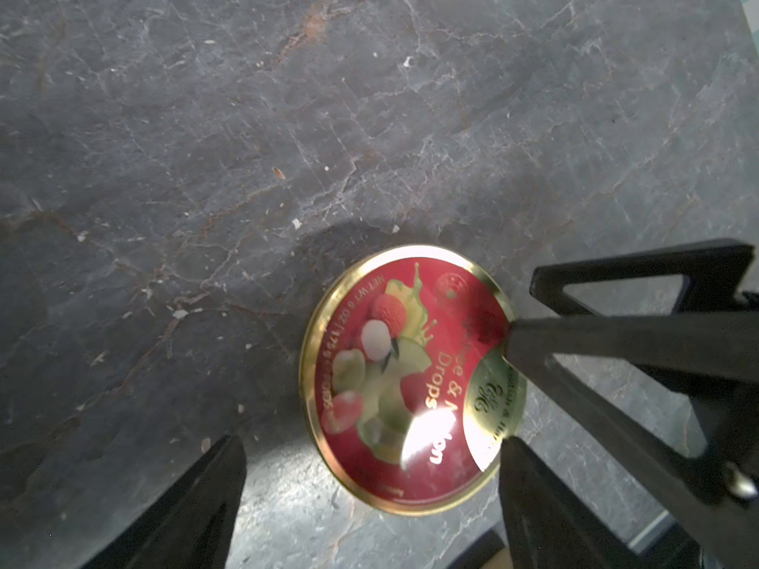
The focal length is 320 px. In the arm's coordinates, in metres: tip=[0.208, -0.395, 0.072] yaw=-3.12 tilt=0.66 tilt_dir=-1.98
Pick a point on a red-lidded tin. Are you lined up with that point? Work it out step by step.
Red-lidded tin: pixel (414, 394)
Going straight down, the gripper lands at: (345, 431)
Gap right in the image ≈ 0.027 m
Gap up in the image ≈ 0.010 m
Image right, in the arm's axes = (cos(yaw), sin(yaw)) = (cos(-3.12), sin(-3.12)) = (-1.000, -0.022)
Image up, in the arm's axes = (-sin(yaw), cos(yaw)) = (0.022, -1.000)
Move = gap right × image right + gap up × image up = 0.027 × (-1.000, -0.022) + 0.010 × (0.022, -1.000) = (-0.027, -0.011) m
Target = tip + move = (0.208, -0.395) + (-0.027, -0.011) = (0.181, -0.406) m
Distance to move = √((-0.027)² + (-0.011)²) = 0.029 m
Lined up (within 0.02 m)? 0.029 ≥ 0.02, so no
